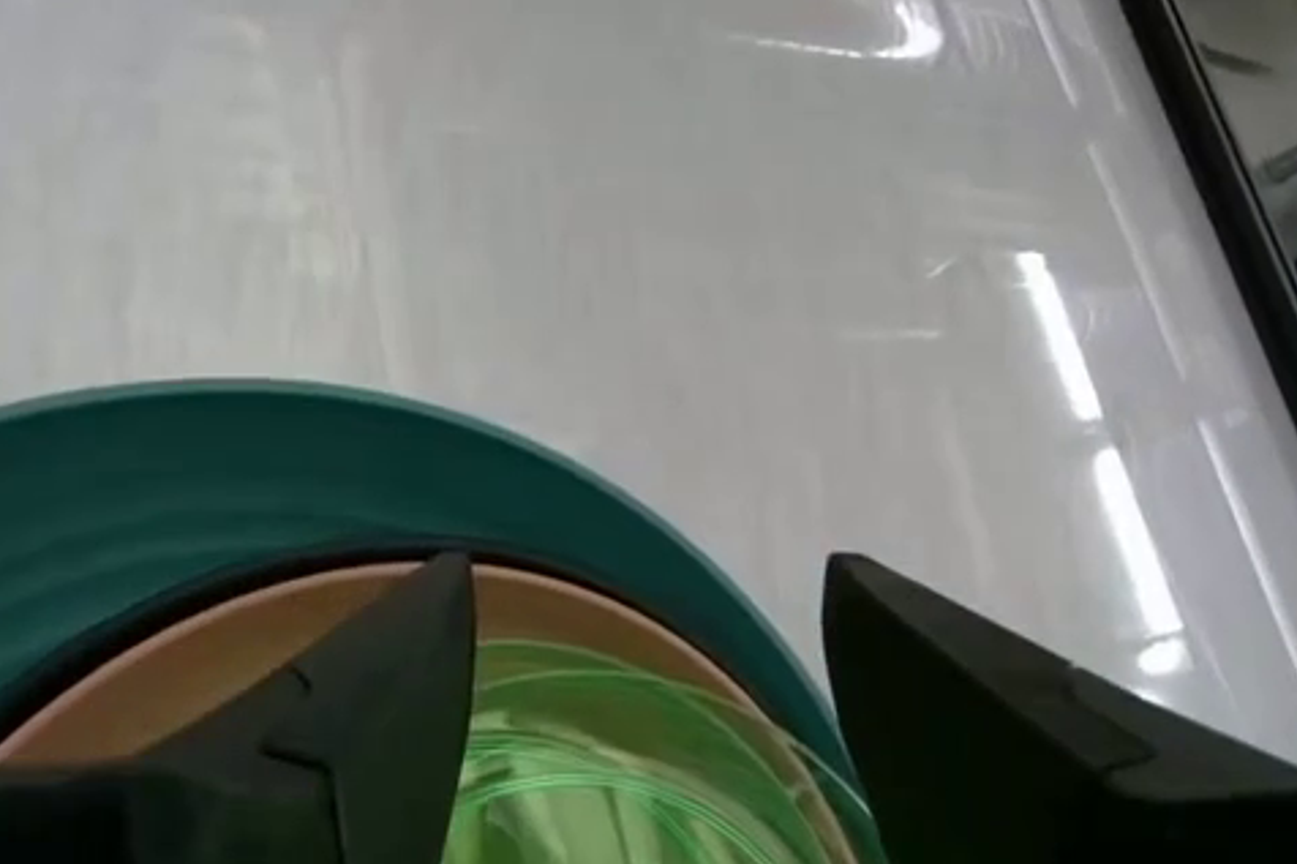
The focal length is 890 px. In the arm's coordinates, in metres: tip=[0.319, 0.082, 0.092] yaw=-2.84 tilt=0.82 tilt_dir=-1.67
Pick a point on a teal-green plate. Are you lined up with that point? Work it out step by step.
Teal-green plate: at (113, 489)
Spot straight below the gripper: (442, 705)
Gap right in the image ≈ -0.070 m
Gap up in the image ≈ 0.029 m
Image right, in the arm's axes = (cos(yaw), sin(yaw)) = (cos(-2.84), sin(-2.84)) = (-0.955, -0.297)
Image up, in the arm's axes = (-sin(yaw), cos(yaw)) = (0.297, -0.955)
Move = gap right * image right + gap up * image up = -0.070 * (-0.955, -0.297) + 0.029 * (0.297, -0.955) = (0.075, -0.007) m
Target = tip + move = (0.319, 0.082) + (0.075, -0.007) = (0.394, 0.075) m
Length of the move = sqrt(0.075^2 + (-0.007)^2) = 0.075 m
Lined up (within 0.02 m)? 0.075 >= 0.02, so no
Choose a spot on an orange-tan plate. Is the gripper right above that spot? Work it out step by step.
Orange-tan plate: at (603, 620)
Spot straight below the gripper: (442, 705)
Gap right in the image ≈ 0.024 m
Gap up in the image ≈ 0.014 m
Image right, in the arm's axes = (cos(yaw), sin(yaw)) = (cos(-2.84), sin(-2.84)) = (-0.955, -0.297)
Image up, in the arm's axes = (-sin(yaw), cos(yaw)) = (0.297, -0.955)
Move = gap right * image right + gap up * image up = 0.024 * (-0.955, -0.297) + 0.014 * (0.297, -0.955) = (-0.019, -0.020) m
Target = tip + move = (0.319, 0.082) + (-0.019, -0.020) = (0.300, 0.062) m
Length of the move = sqrt((-0.019)^2 + (-0.020)^2) = 0.028 m
Lined up (within 0.02 m)? 0.028 >= 0.02, so no
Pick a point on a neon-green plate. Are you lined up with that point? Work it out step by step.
Neon-green plate: at (603, 786)
Spot straight below the gripper: (442, 705)
Gap right in the image ≈ 0.029 m
Gap up in the image ≈ -0.017 m
Image right, in the arm's axes = (cos(yaw), sin(yaw)) = (cos(-2.84), sin(-2.84)) = (-0.955, -0.297)
Image up, in the arm's axes = (-sin(yaw), cos(yaw)) = (0.297, -0.955)
Move = gap right * image right + gap up * image up = 0.029 * (-0.955, -0.297) + (-0.017) * (0.297, -0.955) = (-0.033, 0.008) m
Target = tip + move = (0.319, 0.082) + (-0.033, 0.008) = (0.286, 0.090) m
Length of the move = sqrt((-0.033)^2 + 0.008^2) = 0.034 m
Lined up (within 0.02 m)? 0.034 >= 0.02, so no
